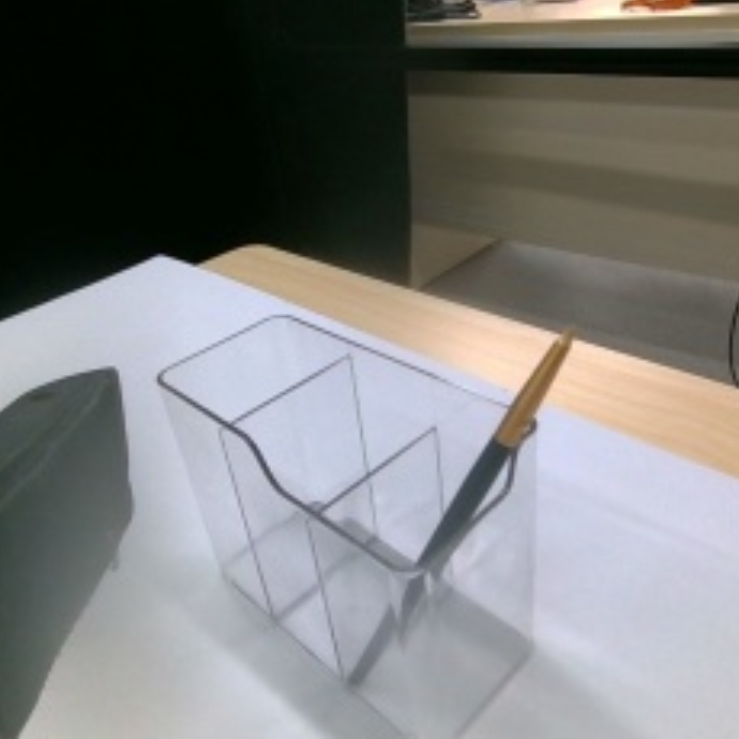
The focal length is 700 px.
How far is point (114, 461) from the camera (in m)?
0.084
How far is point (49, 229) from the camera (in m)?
1.343
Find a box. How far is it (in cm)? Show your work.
Location: (332, 441)
Edges: (203, 351), (532, 639)
Size in pixels = √((532 - 203)² + (639 - 351)²) = 437 px
Real size ≈ 16.0 cm
Distance = focal length × real size / size in pixels = 700 × 16.0 / 437 = 25.6 cm
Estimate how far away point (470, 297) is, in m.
1.987
